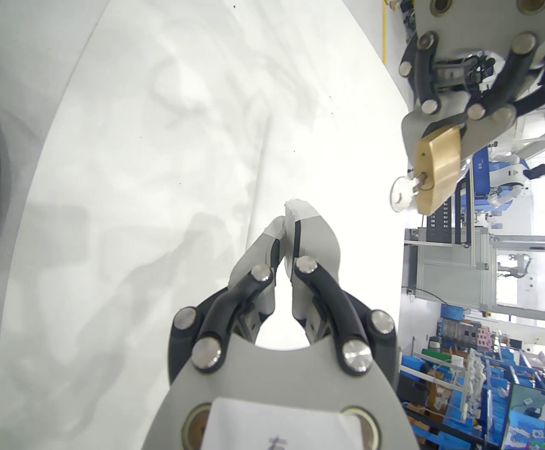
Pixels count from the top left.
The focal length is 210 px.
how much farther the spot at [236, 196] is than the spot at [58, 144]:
7 cm
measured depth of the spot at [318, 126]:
26 cm
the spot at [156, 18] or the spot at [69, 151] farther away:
the spot at [156, 18]
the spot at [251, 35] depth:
19 cm
